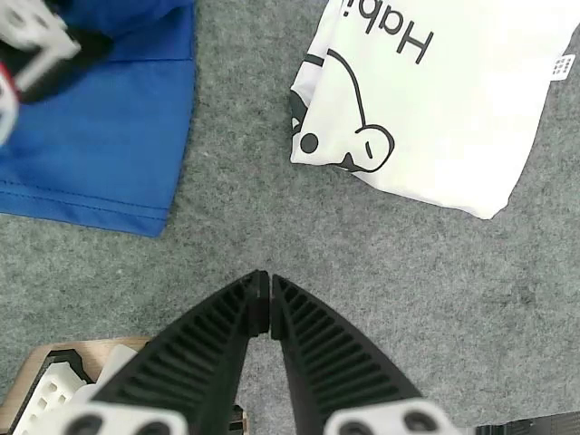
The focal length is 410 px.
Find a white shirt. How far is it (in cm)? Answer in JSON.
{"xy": [436, 99], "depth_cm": 23.2}
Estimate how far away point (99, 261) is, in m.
0.240
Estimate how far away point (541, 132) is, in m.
0.282
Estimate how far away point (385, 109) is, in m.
0.228
